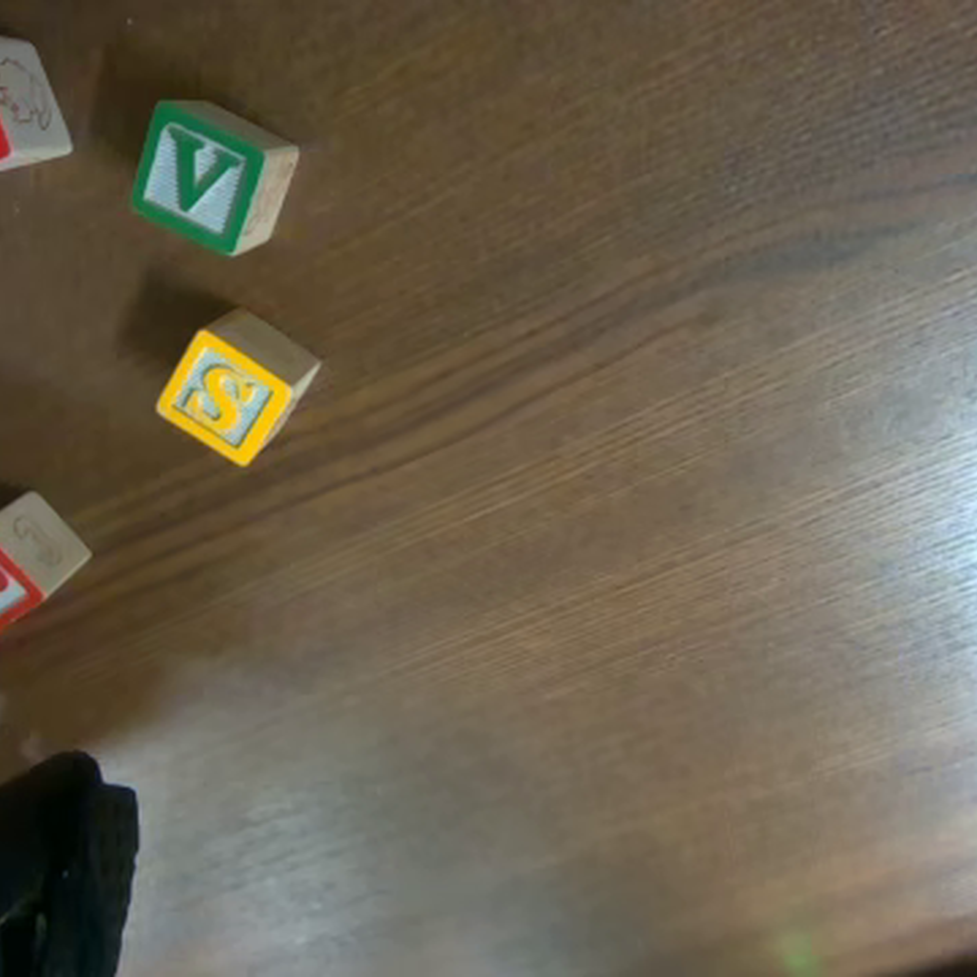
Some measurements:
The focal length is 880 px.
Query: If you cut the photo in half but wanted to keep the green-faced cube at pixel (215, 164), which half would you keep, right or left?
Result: left
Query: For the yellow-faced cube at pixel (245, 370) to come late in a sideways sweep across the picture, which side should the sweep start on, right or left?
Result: right
